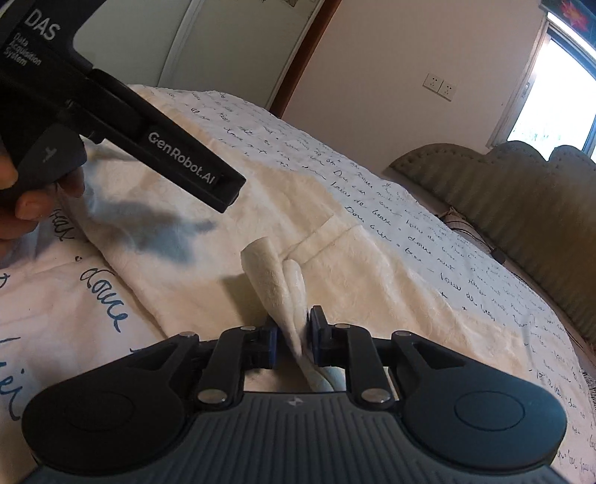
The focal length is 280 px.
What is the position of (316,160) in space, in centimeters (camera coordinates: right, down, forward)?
(3.8, -17.8, 52.7)

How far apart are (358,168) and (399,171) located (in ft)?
2.670

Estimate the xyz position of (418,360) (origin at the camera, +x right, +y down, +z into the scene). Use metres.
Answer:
(0.034, 0.031, 0.069)

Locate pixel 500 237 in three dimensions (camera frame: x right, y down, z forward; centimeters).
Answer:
(107.7, -6.9, 118.3)

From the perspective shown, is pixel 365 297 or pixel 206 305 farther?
pixel 365 297

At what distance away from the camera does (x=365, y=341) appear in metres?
0.087

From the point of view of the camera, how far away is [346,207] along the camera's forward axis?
0.396 m

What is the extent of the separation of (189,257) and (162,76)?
1.001 metres

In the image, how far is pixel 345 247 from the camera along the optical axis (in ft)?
0.724

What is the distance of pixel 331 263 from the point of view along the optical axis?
0.675 ft

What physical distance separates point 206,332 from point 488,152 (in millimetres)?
1546

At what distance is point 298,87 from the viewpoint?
1.483m

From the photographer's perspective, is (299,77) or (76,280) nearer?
(76,280)

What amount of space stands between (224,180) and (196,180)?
0.046 ft

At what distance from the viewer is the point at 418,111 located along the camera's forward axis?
1238 millimetres

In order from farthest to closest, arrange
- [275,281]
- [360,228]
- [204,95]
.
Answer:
[204,95] > [360,228] > [275,281]

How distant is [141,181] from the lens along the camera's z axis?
214 millimetres

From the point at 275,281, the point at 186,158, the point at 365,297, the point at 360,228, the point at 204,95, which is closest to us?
the point at 186,158

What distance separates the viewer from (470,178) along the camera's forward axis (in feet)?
3.888

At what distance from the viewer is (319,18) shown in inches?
48.07

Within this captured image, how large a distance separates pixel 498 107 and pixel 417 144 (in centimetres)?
53.9

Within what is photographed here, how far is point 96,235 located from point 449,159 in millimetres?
1477
